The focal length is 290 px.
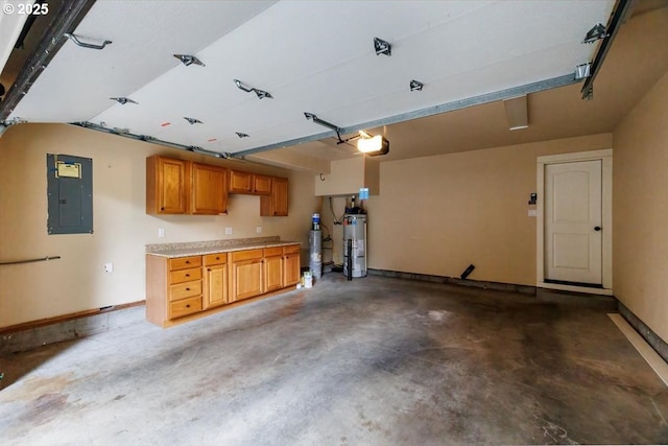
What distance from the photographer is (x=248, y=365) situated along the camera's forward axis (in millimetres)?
2604

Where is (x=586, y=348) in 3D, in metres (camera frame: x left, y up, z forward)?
(-2.56, -1.27, 2.94)

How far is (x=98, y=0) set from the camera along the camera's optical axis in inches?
45.9

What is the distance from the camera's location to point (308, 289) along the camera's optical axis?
534 centimetres

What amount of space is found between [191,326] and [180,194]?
1719 mm

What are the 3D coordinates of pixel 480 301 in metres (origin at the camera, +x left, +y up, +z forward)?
(-2.31, -1.23, 4.57)

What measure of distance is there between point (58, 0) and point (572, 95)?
4205 mm

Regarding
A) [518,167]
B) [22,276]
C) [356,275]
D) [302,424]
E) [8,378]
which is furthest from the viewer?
[356,275]

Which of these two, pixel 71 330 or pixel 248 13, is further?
pixel 71 330

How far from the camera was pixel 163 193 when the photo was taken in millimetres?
3730

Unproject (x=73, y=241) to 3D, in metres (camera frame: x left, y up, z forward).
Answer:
(2.88, -0.21, 3.21)

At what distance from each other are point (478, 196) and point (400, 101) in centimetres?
384

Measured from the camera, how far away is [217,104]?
7.95 feet

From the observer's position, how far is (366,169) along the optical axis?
6.18 metres

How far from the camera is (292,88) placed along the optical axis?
82.8 inches

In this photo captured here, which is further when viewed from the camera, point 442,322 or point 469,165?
point 469,165

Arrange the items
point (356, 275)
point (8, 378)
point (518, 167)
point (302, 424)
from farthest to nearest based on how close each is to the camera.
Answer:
point (356, 275) → point (518, 167) → point (8, 378) → point (302, 424)

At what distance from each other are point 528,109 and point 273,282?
4.36 metres

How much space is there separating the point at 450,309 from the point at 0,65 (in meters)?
4.83

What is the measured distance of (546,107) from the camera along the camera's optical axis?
133 inches

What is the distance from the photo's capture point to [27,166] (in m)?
2.91

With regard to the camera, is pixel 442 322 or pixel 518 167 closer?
pixel 442 322

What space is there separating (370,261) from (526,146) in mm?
3817
